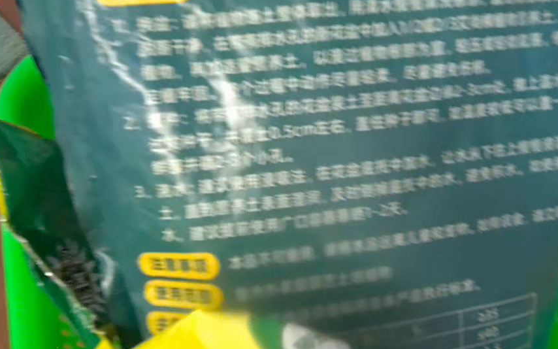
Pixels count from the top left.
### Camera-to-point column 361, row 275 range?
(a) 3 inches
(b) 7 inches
b

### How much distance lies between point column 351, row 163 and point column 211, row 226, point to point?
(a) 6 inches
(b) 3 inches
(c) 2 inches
c

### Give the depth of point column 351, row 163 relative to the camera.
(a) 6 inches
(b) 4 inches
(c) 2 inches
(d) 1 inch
a

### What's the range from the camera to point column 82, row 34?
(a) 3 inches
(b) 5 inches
b

